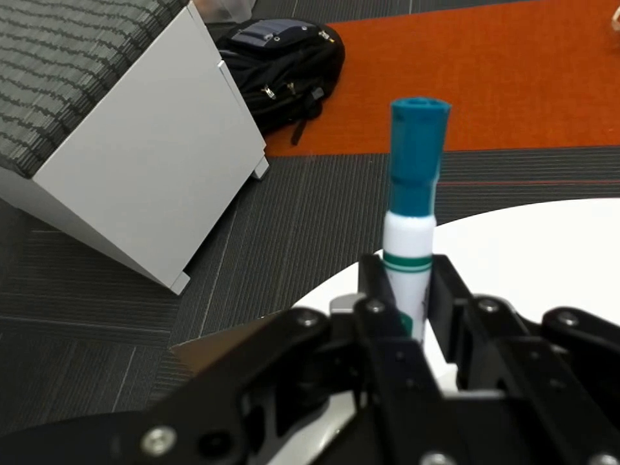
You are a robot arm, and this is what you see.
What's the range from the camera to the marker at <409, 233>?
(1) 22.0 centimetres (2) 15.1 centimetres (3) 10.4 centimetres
2

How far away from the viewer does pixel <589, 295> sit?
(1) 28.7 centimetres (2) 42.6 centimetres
1

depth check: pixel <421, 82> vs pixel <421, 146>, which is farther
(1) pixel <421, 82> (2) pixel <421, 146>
1

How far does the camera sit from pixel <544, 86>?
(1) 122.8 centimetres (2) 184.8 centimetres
1

